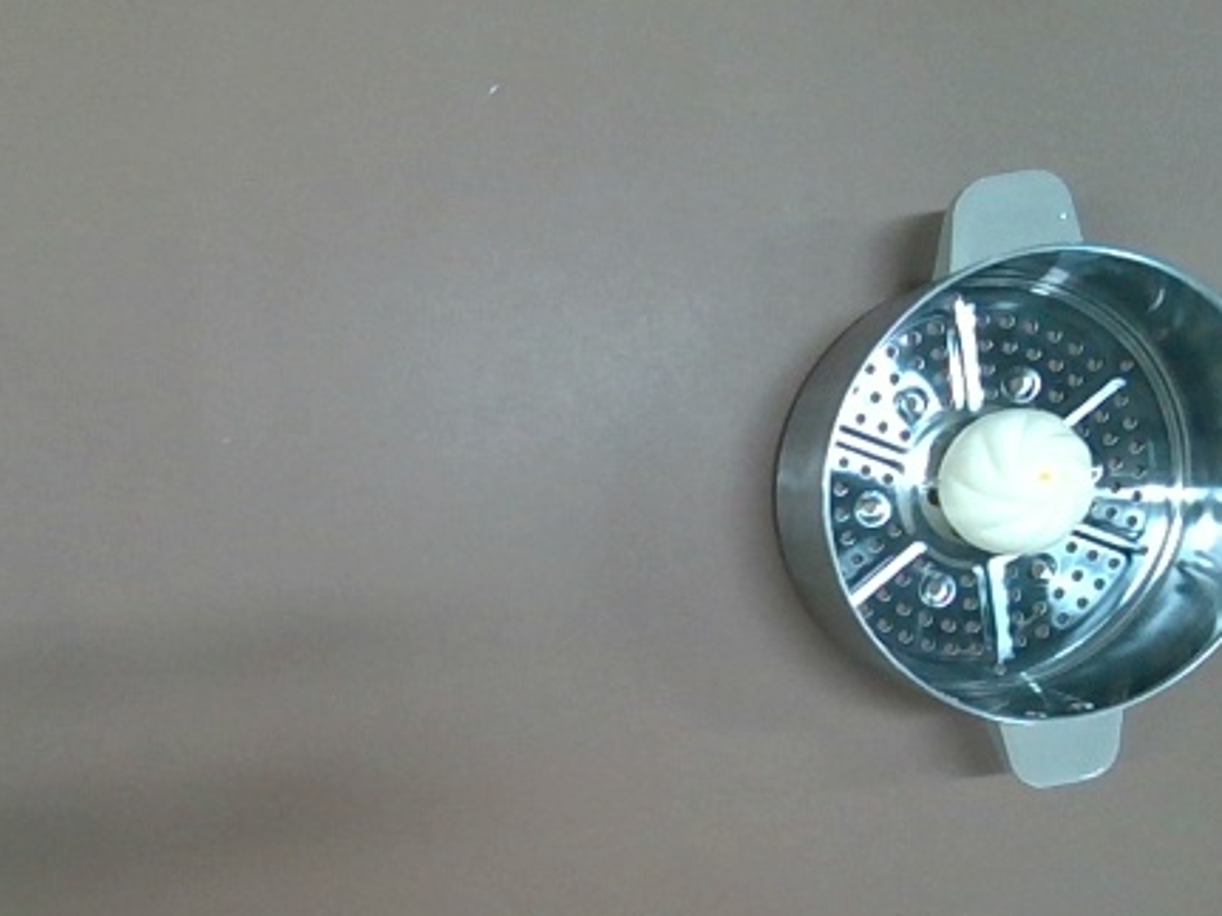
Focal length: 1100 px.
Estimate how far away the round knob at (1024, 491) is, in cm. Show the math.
Real size ~ 7.6 cm
Edges: (963, 431), (1068, 535)
Size in pixels = sqrt((1068 - 963)**2 + (535 - 431)**2) = 148 px
Depth = focal length * real size / size in pixels = 1100 * 7.6 / 148 = 56.5 cm
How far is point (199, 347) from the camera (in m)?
0.588
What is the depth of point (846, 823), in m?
0.629
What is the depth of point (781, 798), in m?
0.626
